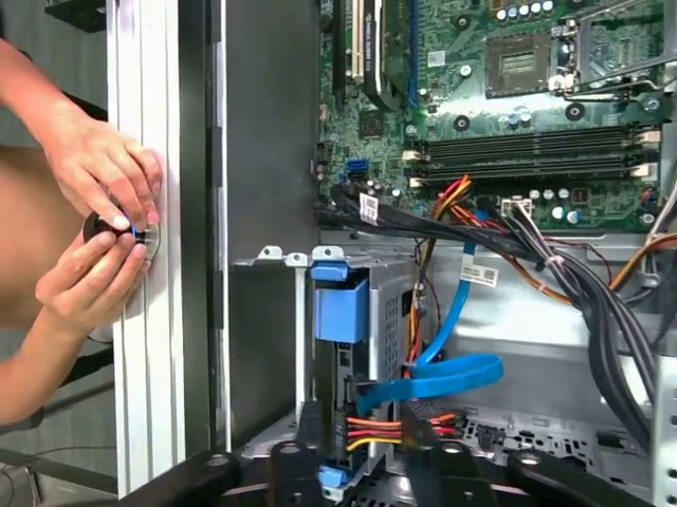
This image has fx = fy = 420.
Out of the surface at <93, 349> and the surface at <89, 254>, the one further from the camera is the surface at <93, 349>.
Of the surface at <630, 113> and the surface at <24, 27>, nearest the camera position is the surface at <630, 113>.
Seen from the camera, the surface at <217, 128> lies at a depth of 222 mm.
